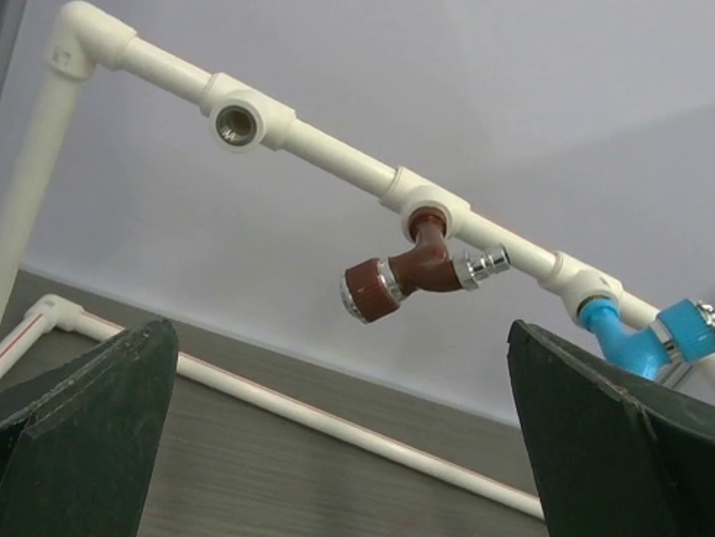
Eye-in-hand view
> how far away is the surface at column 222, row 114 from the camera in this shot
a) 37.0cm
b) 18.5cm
a)
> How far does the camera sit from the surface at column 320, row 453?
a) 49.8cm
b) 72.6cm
b)
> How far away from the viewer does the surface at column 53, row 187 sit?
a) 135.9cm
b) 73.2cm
b)
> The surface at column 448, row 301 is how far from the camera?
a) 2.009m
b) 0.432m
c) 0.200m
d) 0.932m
d)
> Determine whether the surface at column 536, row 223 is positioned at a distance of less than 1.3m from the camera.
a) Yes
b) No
a)
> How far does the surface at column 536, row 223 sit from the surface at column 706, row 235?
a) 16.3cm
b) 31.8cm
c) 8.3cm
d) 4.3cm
b)
